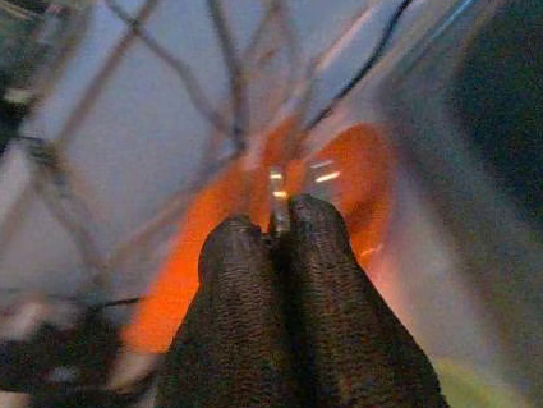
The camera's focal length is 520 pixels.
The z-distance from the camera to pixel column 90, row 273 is 58.5 cm.
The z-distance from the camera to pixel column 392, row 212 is 29.6 cm.
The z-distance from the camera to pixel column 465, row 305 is 20.9 cm.
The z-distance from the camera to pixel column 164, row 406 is 6.2 cm.
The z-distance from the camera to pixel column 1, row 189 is 52.5 cm.
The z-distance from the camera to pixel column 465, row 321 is 20.4 cm.
